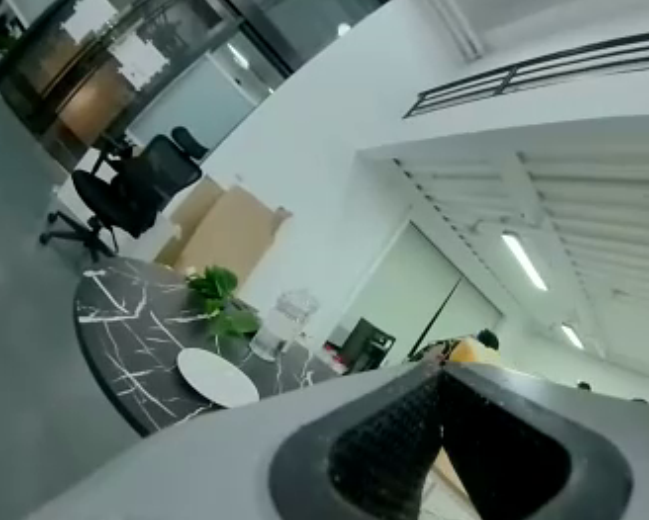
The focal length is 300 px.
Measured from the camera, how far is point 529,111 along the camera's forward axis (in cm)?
147.8

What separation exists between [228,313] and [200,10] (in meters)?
3.781

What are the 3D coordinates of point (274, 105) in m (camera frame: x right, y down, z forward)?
(-0.649, -1.691, 3.241)

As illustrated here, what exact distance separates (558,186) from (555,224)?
0.607 meters

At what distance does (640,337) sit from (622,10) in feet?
14.567

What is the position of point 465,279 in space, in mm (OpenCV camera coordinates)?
(2459, 407, 4925)

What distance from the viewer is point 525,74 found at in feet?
6.675

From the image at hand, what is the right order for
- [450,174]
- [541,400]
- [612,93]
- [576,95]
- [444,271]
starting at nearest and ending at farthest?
[541,400]
[612,93]
[576,95]
[450,174]
[444,271]

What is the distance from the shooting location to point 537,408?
0.063m

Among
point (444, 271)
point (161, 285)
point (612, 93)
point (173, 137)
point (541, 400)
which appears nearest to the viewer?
point (541, 400)

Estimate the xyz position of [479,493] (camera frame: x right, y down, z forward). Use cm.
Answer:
(4.3, 8.0, 7.8)

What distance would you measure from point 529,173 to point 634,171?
3.011 feet

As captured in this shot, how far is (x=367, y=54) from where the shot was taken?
131.48 inches

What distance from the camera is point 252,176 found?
3357mm

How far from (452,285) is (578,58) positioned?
396.2 cm

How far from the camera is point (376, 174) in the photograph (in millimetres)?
3777

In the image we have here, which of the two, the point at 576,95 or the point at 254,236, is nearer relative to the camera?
the point at 576,95

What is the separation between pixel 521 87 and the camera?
1.992 m

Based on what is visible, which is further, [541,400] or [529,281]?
[529,281]

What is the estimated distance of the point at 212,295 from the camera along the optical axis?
3.085 feet

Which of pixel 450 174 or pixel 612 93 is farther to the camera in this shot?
pixel 450 174

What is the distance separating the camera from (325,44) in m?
3.409

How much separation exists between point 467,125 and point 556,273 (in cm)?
246.6
